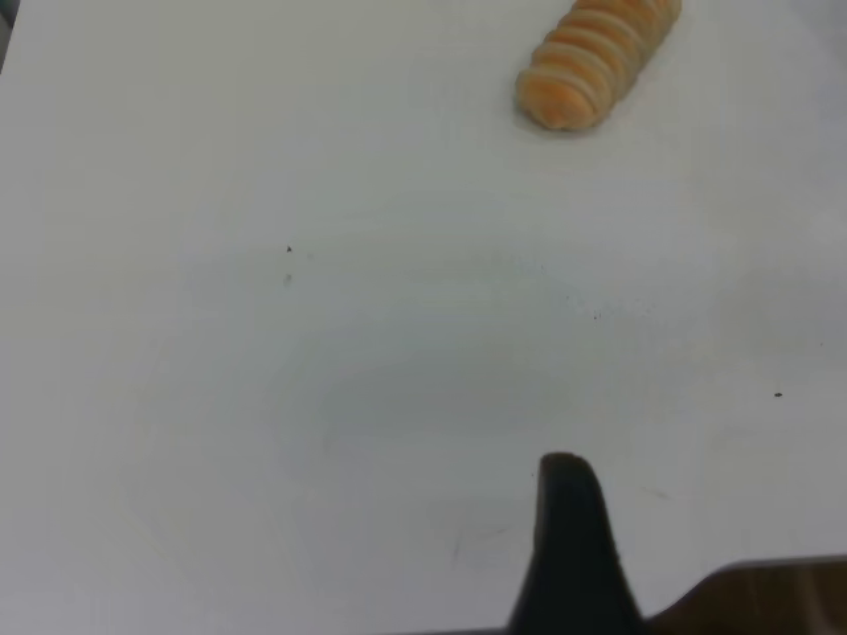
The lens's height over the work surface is 424 mm.
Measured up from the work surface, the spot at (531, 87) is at 27 mm.
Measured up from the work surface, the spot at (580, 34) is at 40 mm.
